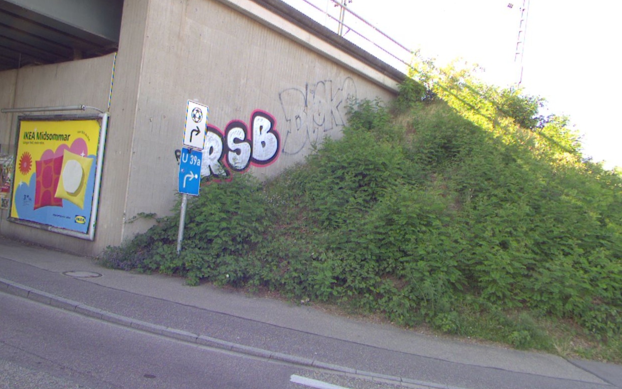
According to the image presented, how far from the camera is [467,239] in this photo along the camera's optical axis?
10242mm

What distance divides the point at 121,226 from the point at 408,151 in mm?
7812

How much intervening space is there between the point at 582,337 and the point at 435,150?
5.77 metres

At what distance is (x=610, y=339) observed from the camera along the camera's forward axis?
27.0 feet

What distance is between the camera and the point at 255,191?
34.6 feet

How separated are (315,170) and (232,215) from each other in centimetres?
242

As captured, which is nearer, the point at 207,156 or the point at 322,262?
the point at 322,262

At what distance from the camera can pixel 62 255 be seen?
10.4 meters

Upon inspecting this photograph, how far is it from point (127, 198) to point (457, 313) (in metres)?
6.80

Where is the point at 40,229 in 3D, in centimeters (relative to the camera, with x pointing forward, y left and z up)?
(1170, 682, -85)

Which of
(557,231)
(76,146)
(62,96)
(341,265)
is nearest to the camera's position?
(341,265)

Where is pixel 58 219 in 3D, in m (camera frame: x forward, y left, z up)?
(11.18, 6.06, -0.56)

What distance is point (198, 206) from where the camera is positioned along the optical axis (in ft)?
34.2

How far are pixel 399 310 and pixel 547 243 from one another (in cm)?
355

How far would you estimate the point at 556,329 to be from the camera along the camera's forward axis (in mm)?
8259

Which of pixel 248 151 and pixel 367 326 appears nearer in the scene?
pixel 367 326

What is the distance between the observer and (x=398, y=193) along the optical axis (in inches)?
385

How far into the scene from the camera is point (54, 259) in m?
9.80

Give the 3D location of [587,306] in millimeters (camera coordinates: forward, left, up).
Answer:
(8626, -4532, -1790)

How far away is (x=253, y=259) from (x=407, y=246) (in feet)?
9.28

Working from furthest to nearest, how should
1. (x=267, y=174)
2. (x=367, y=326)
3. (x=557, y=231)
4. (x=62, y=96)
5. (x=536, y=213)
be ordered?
(x=267, y=174) → (x=62, y=96) → (x=536, y=213) → (x=557, y=231) → (x=367, y=326)

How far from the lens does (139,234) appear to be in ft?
34.0

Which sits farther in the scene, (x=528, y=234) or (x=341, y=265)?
(x=528, y=234)
